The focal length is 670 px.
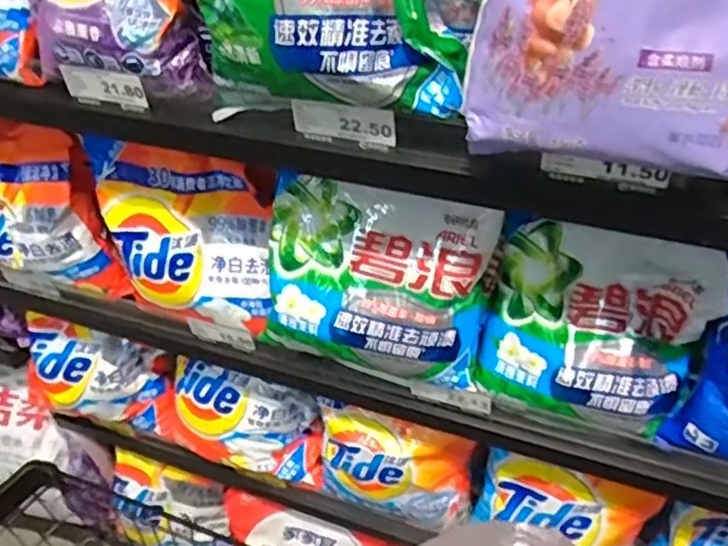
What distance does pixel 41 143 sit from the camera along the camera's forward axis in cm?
84.1

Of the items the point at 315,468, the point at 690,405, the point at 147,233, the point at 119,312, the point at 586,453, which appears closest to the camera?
the point at 690,405

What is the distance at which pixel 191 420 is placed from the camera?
1.020 meters

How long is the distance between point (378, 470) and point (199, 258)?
36.4cm

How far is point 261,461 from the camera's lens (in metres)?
1.014

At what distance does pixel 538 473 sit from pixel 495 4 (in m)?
0.576

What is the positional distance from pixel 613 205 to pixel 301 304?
338mm

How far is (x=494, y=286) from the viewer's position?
70.6 centimetres

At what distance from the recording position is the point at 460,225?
637 millimetres

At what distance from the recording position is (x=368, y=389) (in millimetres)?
778

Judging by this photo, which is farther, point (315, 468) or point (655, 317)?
point (315, 468)

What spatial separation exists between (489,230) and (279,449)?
1.804ft

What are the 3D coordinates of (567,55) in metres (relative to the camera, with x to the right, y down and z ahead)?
(0.123, -0.132, 0.402)

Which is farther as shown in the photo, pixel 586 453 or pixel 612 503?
pixel 612 503

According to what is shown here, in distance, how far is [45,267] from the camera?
0.860m

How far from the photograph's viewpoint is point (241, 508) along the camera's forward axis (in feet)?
3.783

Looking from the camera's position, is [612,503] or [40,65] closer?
[40,65]

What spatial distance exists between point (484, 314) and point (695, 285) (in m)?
0.210

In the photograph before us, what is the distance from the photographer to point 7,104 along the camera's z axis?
2.283 feet

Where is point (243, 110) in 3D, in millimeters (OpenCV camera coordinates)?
(-104, -141, 581)

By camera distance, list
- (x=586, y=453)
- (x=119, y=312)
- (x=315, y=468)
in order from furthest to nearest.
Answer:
(x=315, y=468)
(x=119, y=312)
(x=586, y=453)

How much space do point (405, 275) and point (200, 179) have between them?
262 millimetres

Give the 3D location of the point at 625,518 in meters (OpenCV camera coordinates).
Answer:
(0.315, 0.295, 0.796)
